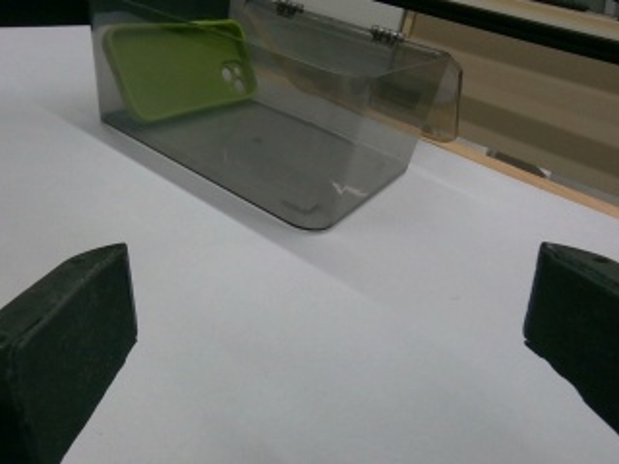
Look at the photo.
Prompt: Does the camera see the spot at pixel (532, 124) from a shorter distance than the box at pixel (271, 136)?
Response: no

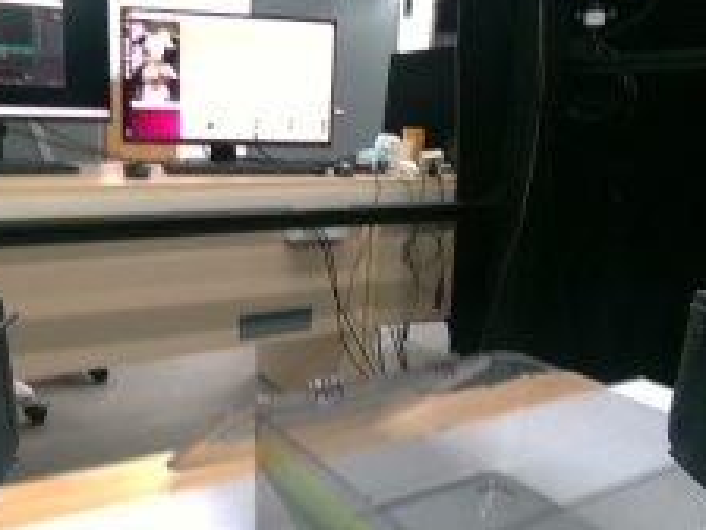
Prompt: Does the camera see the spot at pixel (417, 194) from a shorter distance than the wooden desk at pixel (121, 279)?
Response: no

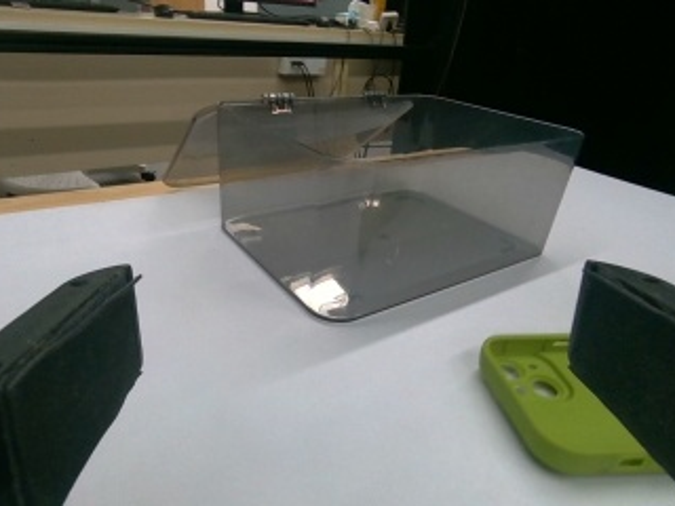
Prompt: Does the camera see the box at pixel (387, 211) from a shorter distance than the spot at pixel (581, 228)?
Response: yes

